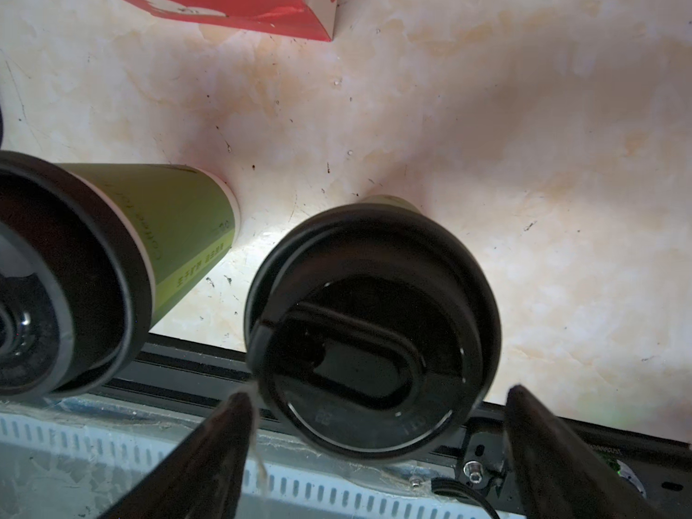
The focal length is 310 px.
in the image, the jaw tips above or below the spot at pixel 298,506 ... above
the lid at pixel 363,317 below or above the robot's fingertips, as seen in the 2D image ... above
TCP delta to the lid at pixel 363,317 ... left by 3 mm, up by 25 mm and forward by 8 mm
